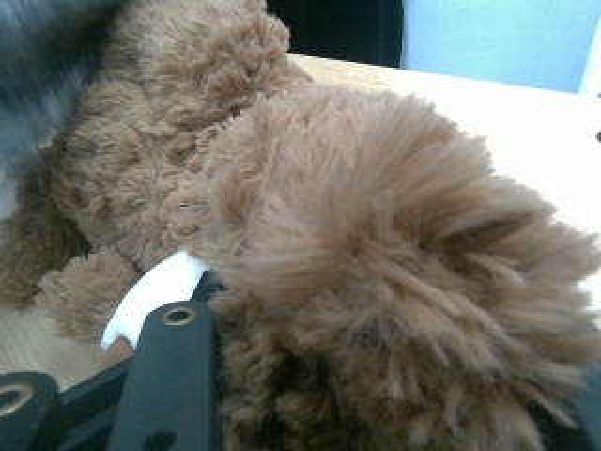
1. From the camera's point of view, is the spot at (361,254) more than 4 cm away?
Yes
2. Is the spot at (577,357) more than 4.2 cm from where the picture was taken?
Yes
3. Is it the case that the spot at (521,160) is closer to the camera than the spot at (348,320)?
No
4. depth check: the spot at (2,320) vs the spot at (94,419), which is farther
spot at (2,320)
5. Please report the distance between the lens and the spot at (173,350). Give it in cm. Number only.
6.7
